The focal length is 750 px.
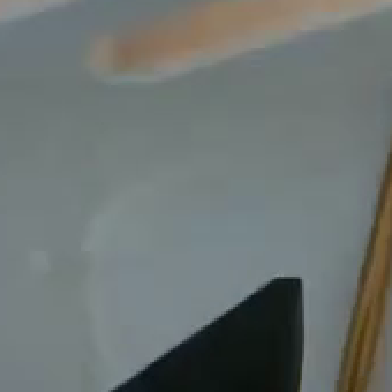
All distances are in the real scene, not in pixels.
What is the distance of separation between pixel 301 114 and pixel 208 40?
0.029 metres

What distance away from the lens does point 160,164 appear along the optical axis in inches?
7.22

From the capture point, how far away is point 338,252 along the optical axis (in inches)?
6.69

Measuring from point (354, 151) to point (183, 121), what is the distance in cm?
4.1

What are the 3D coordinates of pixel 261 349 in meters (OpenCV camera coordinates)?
(0.007, 0.017, 0.082)

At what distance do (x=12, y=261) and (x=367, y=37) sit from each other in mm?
99

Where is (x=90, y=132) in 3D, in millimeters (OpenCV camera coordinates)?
(-24, -15, 189)

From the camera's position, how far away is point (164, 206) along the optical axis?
7.15 inches

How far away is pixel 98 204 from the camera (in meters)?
0.187

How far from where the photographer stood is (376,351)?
0.540 feet

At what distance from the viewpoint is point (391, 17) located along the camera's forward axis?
172 millimetres

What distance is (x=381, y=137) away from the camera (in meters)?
0.171

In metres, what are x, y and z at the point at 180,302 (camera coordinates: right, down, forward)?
(-0.003, 0.025, 0.178)

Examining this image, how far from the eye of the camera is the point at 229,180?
17.8cm

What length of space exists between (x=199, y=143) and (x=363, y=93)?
0.133 feet

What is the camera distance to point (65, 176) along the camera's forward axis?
0.190 metres

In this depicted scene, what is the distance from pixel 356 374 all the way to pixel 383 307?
16 millimetres

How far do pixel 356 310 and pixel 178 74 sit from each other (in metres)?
0.070
